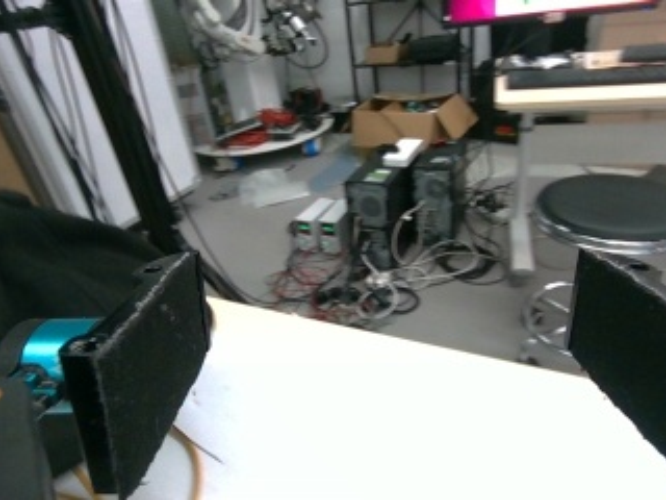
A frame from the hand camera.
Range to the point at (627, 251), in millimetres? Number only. 881
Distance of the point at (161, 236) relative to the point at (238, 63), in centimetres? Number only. 182.1
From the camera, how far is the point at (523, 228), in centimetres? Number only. 174.3
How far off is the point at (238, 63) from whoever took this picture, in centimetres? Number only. 286.5
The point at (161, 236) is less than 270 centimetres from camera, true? yes
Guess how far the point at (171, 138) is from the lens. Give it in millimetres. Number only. 2233
